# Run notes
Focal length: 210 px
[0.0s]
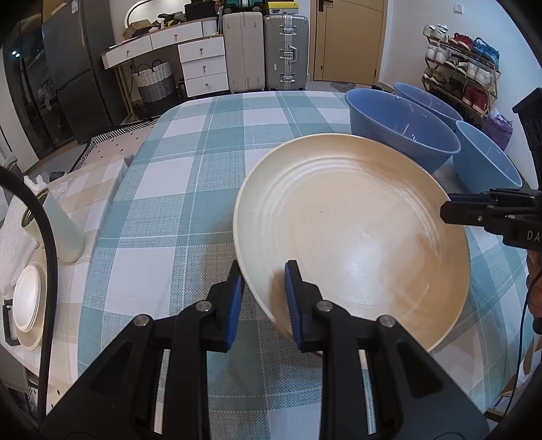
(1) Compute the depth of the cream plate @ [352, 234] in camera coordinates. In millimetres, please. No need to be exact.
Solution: 180
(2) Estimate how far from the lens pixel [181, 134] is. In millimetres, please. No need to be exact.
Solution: 379
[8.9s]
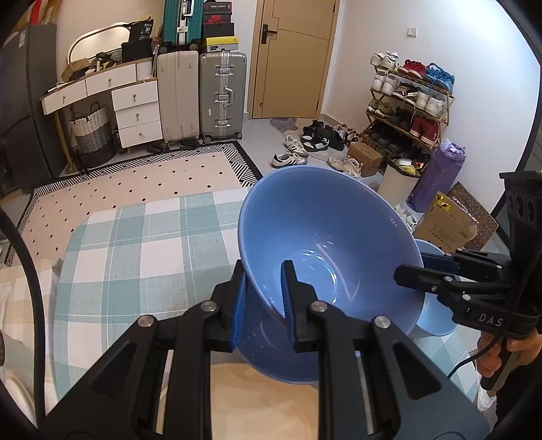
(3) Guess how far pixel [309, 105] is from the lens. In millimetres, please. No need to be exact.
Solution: 2723
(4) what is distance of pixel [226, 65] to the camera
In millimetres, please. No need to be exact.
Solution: 1436
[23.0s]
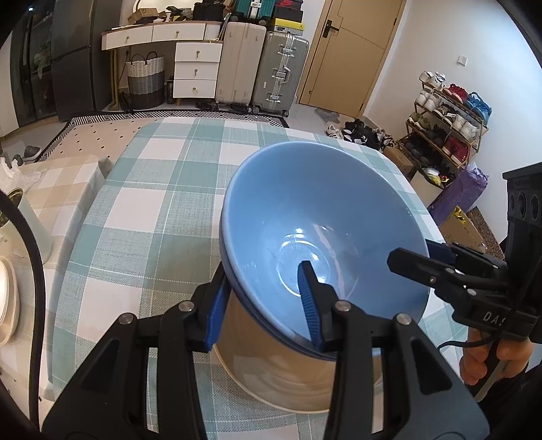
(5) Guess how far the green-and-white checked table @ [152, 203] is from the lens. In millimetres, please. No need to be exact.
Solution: 310
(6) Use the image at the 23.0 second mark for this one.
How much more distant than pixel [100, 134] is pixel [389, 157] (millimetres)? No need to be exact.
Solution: 402
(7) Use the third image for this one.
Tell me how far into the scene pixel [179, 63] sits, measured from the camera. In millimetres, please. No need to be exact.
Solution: 1415
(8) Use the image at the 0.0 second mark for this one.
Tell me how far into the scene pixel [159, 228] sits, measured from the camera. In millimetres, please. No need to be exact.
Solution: 228
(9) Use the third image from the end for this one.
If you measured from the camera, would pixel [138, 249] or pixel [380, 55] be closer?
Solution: pixel [138, 249]
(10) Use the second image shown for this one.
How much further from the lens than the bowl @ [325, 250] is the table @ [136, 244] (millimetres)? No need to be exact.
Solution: 161
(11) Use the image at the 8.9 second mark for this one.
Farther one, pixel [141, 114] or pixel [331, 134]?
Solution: pixel [331, 134]
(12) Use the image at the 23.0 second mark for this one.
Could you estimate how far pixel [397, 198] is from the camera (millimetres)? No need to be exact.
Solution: 200
